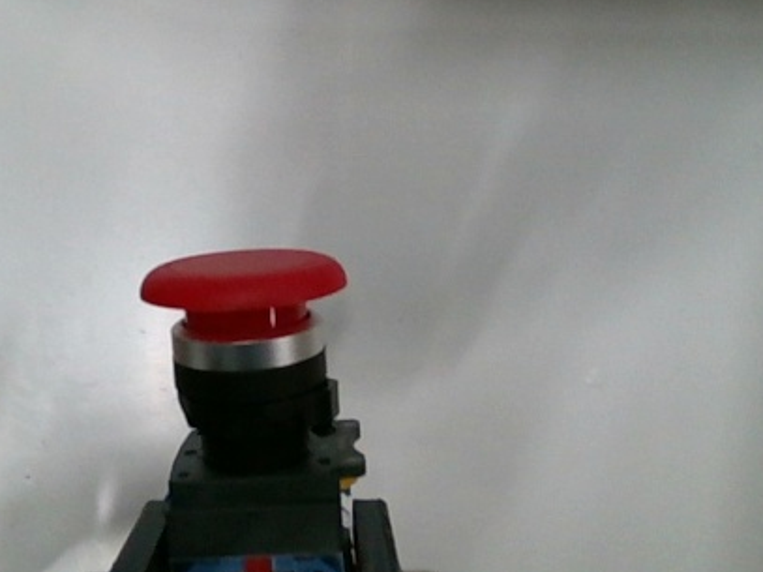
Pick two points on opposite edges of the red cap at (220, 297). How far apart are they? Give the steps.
True span ≈ 3.7 cm
Edge pixels: (149, 303), (342, 287)
Span in the image = √((342 − 149)² + (303 − 287)²) = 194 px
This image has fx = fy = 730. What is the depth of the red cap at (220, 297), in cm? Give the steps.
Distance from the camera = focal length × true span / span in the image = 730 × 3.7 / 194 = 13.9 cm
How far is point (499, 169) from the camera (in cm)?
18.5
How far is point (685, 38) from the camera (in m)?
0.175
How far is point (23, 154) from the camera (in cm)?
17.0
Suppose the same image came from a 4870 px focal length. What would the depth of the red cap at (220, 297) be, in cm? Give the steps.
Distance from the camera = focal length × true span / span in the image = 4870 × 3.7 / 194 = 92.9 cm
